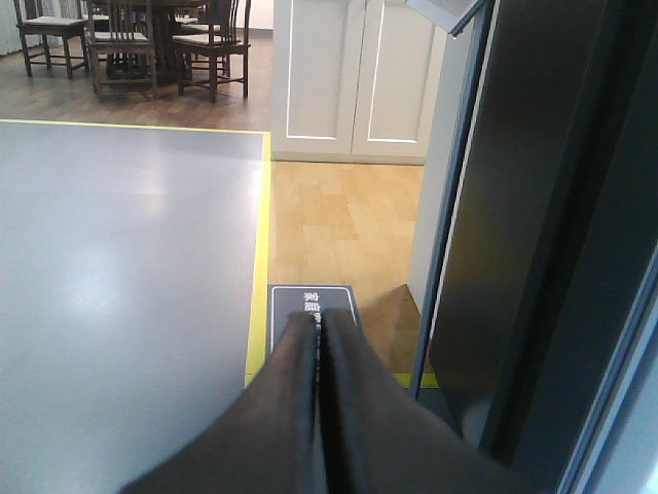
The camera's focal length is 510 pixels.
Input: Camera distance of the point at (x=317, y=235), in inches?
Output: About 87.2 in.
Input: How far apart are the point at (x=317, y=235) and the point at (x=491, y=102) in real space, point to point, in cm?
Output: ~121.8 cm
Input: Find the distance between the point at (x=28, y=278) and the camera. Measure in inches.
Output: The depth is 70.6 in.
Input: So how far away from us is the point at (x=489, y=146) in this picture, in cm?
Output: Around 109.3 cm.
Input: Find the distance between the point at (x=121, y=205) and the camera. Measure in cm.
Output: The point at (x=121, y=205) sits about 237.3 cm away.
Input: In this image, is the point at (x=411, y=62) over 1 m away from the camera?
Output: yes
